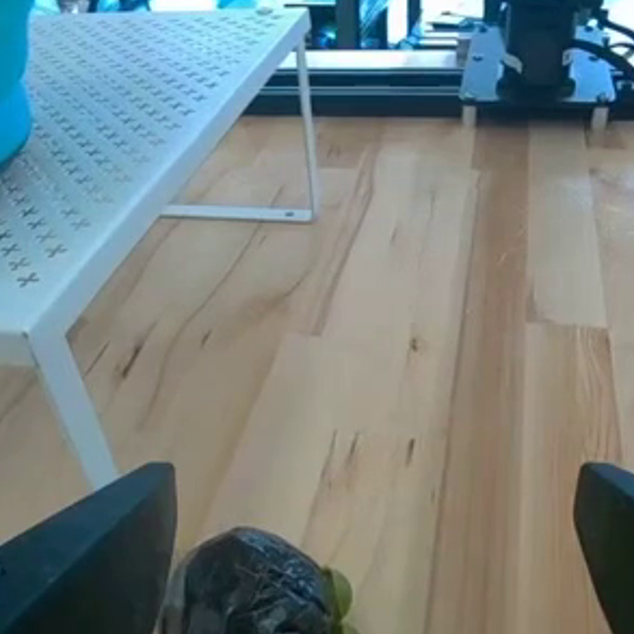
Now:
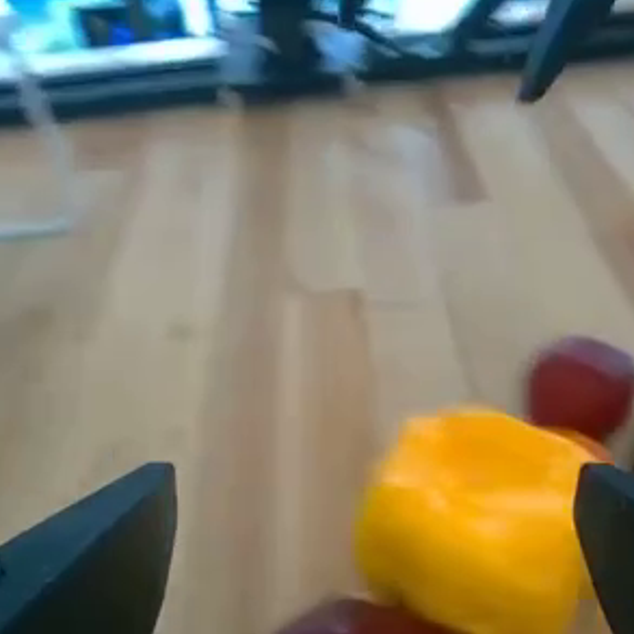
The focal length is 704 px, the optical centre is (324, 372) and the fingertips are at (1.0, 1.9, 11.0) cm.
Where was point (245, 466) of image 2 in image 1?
[480, 492]
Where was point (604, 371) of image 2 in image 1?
out of view
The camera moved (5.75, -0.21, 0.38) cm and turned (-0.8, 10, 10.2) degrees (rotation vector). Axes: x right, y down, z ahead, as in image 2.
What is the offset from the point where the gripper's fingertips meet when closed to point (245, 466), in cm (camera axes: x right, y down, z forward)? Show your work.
Same point in image 1: (480, 492)
Lens distortion: small
Corrected for the turn = (480, 492) rotated by (0.8, -10, -10.2) degrees = (372, 461)
Disparity in x = 372 - 245 = 127 px
Pixels from centre = 372 - 324 = 48 px
Depth = (focal length * move right - pixels from centre * move ahead) / disparity = (704 * 5.75 - 48 * 0.38) / 127 = (4048 - 18.24) / 127 = 4029.76 / 127 = 31.7 cm
Right of the camera = (x - centre x) * depth / focal length = (245 - 324) * 31.7 / 704 = -3.6 cm
Down from the camera = (y - centre y) * depth / focal length = (466 - 372) * 31.7 / 704 = 4.2 cm
Offset = (right, down, depth) - fingertips = (-3.6, 4.2, 31.7) - (1.0, 1.9, 11.0) = (-4.6, 2.3, 20.7) cm
Is that point where the fingertips would close? no
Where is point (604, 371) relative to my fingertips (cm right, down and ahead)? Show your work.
Same point in image 1: out of view, so can't triangulate
Estimated depth: about 27.5 cm
Right of the camera = (x - centre x) * depth / focal length = (604 - 324) * 27.5 / 704 = 10.9 cm
Down from the camera = (y - centre y) * depth / focal length = (371 - 372) * 27.5 / 704 = 0.0 cm
Offset = (right, down, depth) - fingertips = (10.9, 0.0, 27.5) - (1.0, 1.9, 11.0) = (9.9, -1.9, 16.5) cm
Is that point where the fingertips would close? no
